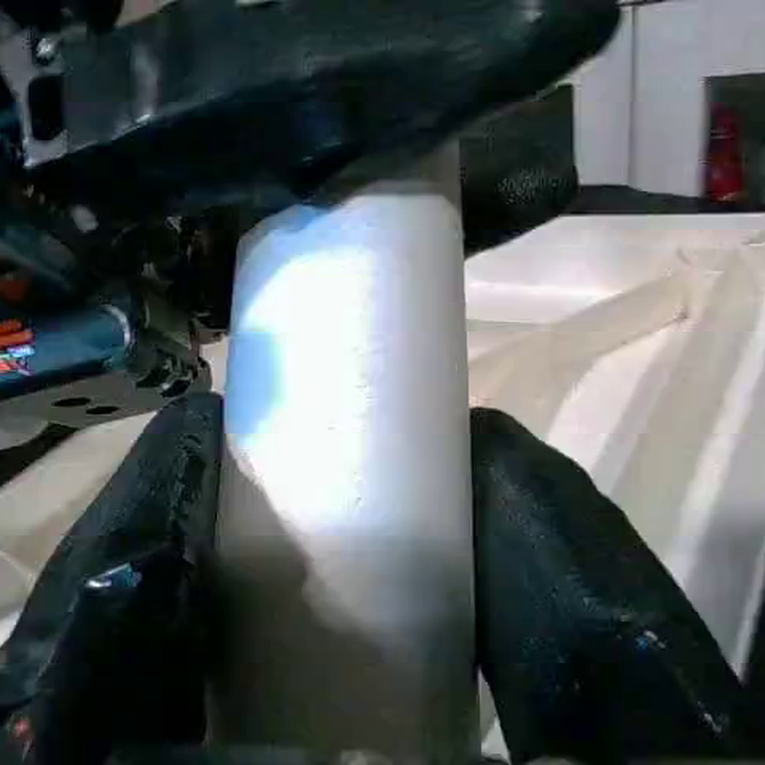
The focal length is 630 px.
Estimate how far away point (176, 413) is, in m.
0.099
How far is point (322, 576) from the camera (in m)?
0.086
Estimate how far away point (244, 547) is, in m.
0.091
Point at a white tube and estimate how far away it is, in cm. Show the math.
Location: (348, 564)
Edges: (227, 457), (467, 457)
Size in the image = 467 − 227 = 240 px
Actual size ≈ 3.6 cm
Depth = focal length × actual size / size in the image = 630 × 3.6 / 240 = 9.4 cm
